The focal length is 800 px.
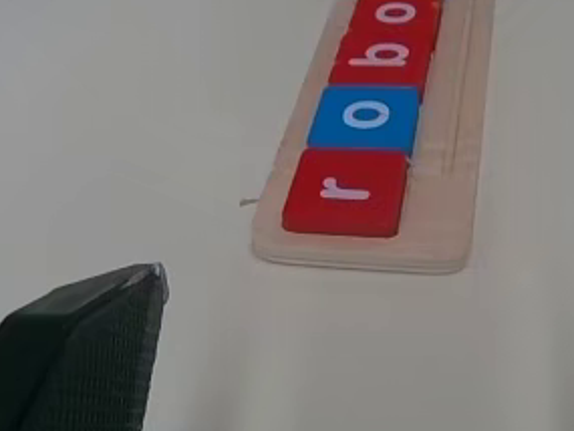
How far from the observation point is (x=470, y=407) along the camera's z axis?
174mm

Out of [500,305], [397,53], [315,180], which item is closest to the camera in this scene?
[500,305]

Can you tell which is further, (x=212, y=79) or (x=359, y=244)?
(x=212, y=79)

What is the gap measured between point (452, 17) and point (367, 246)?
11.8 cm

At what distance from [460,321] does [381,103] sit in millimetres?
81

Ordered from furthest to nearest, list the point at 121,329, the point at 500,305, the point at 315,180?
the point at 315,180 > the point at 500,305 > the point at 121,329

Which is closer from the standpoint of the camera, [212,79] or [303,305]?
[303,305]

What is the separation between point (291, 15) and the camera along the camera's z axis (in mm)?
306

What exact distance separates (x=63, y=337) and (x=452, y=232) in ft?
0.475

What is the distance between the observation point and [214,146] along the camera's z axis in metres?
0.256

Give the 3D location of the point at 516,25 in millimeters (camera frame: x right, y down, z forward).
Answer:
(82, -68, 278)

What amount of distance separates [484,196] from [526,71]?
0.062 metres

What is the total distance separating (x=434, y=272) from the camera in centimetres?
20.2

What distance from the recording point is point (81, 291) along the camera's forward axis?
9.3 cm

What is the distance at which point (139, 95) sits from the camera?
11.10 inches

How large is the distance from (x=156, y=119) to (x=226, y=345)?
0.100 metres

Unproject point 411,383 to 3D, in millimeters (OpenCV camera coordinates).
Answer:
(29, 39, 181)

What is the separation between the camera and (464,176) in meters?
0.223

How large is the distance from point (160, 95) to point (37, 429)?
0.219 meters

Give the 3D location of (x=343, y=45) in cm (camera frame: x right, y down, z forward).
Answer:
(1.9, -5.8, 27.1)

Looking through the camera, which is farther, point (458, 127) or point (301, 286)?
point (458, 127)

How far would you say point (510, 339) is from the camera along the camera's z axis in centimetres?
18.4

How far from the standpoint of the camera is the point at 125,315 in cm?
9.5
